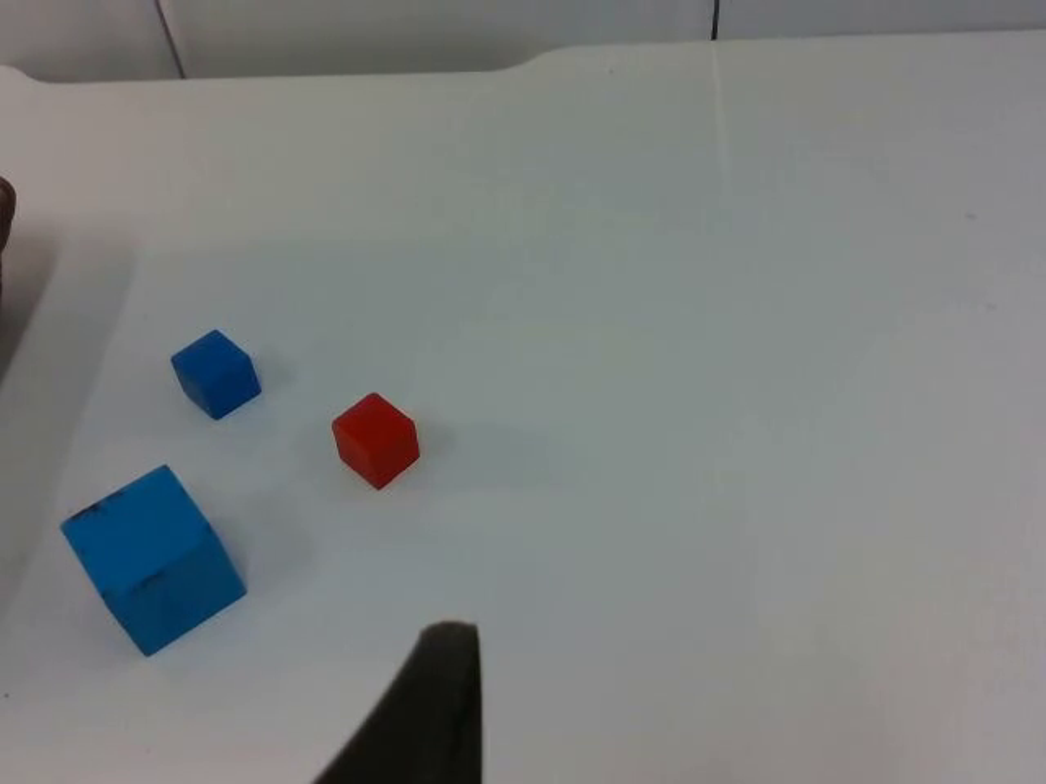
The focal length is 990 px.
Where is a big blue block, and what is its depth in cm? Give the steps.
Position in the image: (157, 564)
Opposite edges: (114, 494), (195, 625)
Apparent span = sqrt((195 - 114)^2 + (625 - 494)^2) = 154 px
Actual span ≈ 6.6 cm
Distance = focal length * actual span / apparent span = 990 * 6.6 / 154 = 42.4 cm
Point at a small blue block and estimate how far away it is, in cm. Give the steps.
Position in the image: (213, 366)
Opposite edges: (196, 342), (238, 407)
Apparent span = sqrt((238 - 196)^2 + (407 - 342)^2) = 77 px
Actual span ≈ 3.9 cm
Distance = focal length * actual span / apparent span = 990 * 3.9 / 77 = 50.1 cm
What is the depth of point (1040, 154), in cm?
61.6
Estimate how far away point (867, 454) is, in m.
0.477
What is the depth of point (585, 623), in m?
0.430
